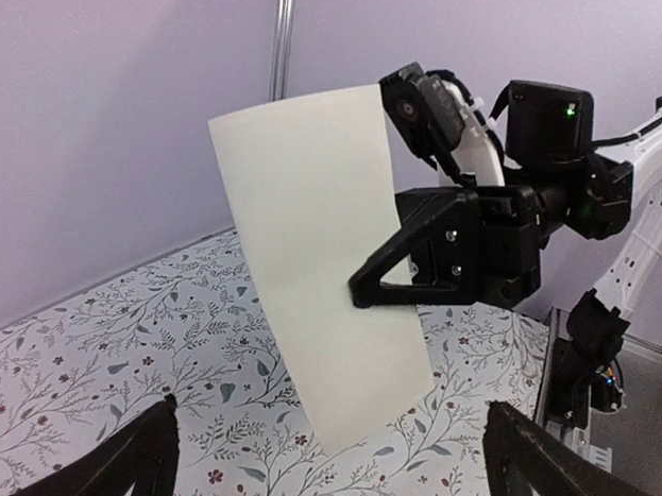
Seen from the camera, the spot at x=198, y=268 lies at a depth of 0.665 m.
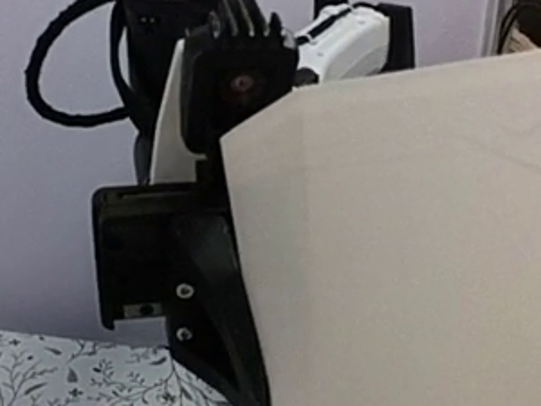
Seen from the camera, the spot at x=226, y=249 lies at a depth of 0.215 m.
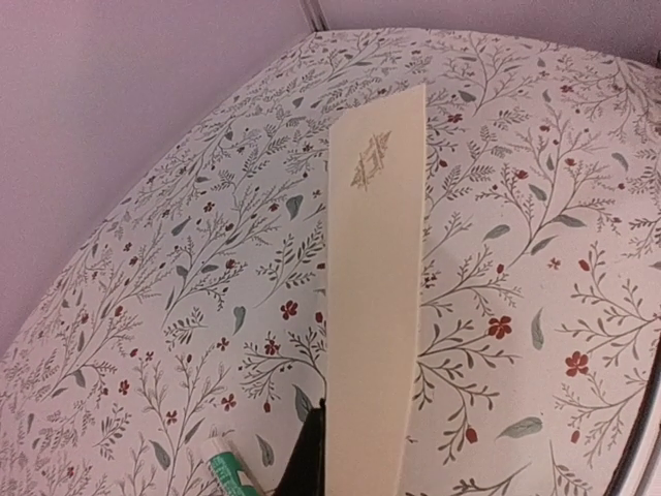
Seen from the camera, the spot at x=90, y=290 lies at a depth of 0.418 m.
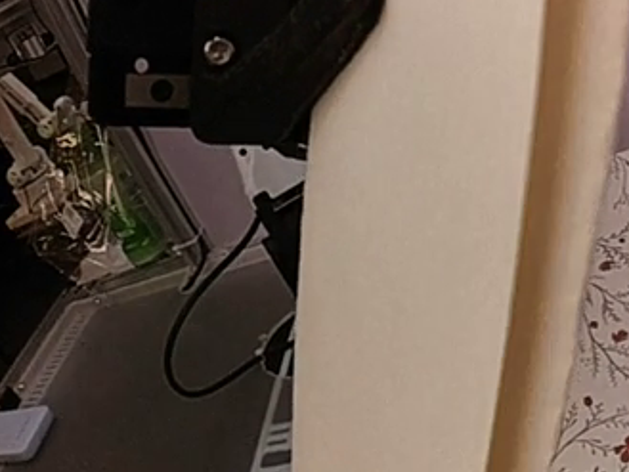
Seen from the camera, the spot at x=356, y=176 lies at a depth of 0.097 m.
